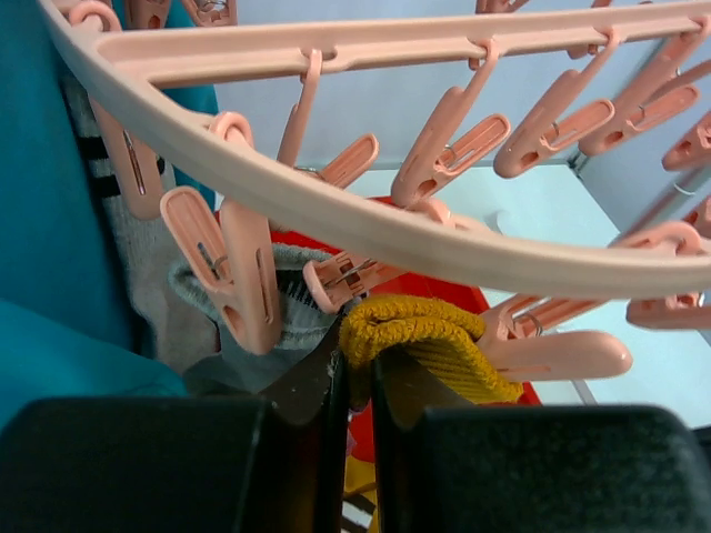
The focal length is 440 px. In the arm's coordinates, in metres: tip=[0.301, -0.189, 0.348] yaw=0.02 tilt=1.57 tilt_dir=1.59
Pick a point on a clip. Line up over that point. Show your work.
Clip: at (246, 267)
Spot straight below the gripper: (282, 510)
Offset right in the picture: about -0.038 m
Offset up in the picture: about 0.002 m
Picture right, in the arm's axes = (cos(yaw), sin(yaw)) = (cos(0.02), sin(0.02)) = (1.000, 0.020)
Picture up, in the arm's axes = (-sin(yaw), cos(yaw)) = (-0.020, 1.000)
Move = offset right * picture right + offset up * picture up = -0.038 * (1.000, 0.020) + 0.002 * (-0.020, 1.000) = (-0.038, 0.001) m
New position = tip + move = (0.301, -0.189) + (-0.038, 0.001) = (0.263, -0.188) m
Length of the move = sqrt((-0.038)^2 + 0.001^2) = 0.038 m
Lined up before moving (within 0.02 m)? 0.038 >= 0.02, so no
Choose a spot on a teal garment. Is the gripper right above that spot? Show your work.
Teal garment: at (198, 99)
Spot straight below the gripper: (282, 510)
Offset right in the picture: about -0.099 m
Offset up in the picture: about 0.187 m
Picture right, in the arm's axes = (cos(yaw), sin(yaw)) = (cos(0.02), sin(0.02)) = (1.000, 0.020)
Picture up, in the arm's axes = (-sin(yaw), cos(yaw)) = (-0.020, 1.000)
Move = offset right * picture right + offset up * picture up = -0.099 * (1.000, 0.020) + 0.187 * (-0.020, 1.000) = (-0.103, 0.185) m
New position = tip + move = (0.301, -0.189) + (-0.103, 0.185) = (0.198, -0.004) m
Length of the move = sqrt((-0.103)^2 + 0.185^2) = 0.212 m
Lined up (within 0.02 m)? 0.212 >= 0.02, so no
